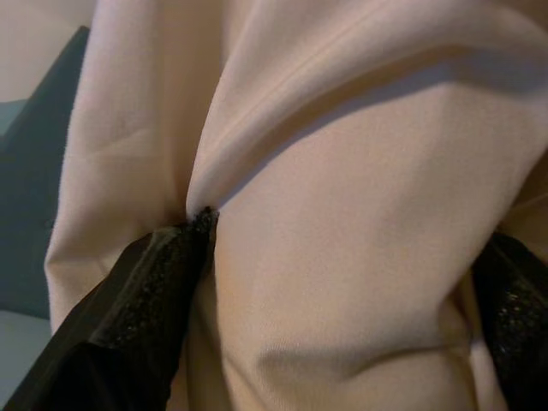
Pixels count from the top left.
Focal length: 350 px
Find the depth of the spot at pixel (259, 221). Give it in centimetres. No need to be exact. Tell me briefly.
The spot at pixel (259, 221) appears at a camera distance of 8 cm.
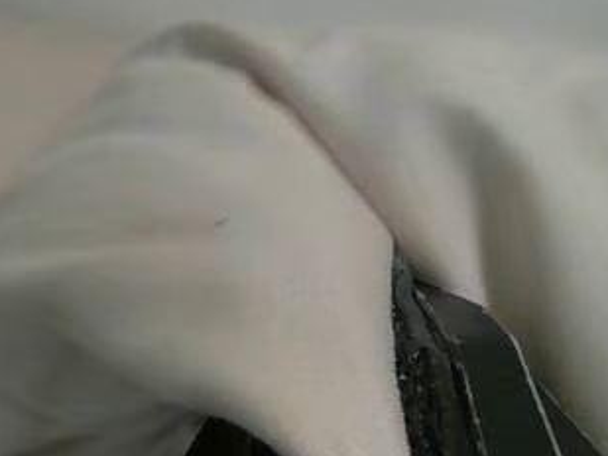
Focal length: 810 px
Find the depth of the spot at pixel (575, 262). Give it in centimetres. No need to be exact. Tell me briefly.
The spot at pixel (575, 262) appears at a camera distance of 9 cm.
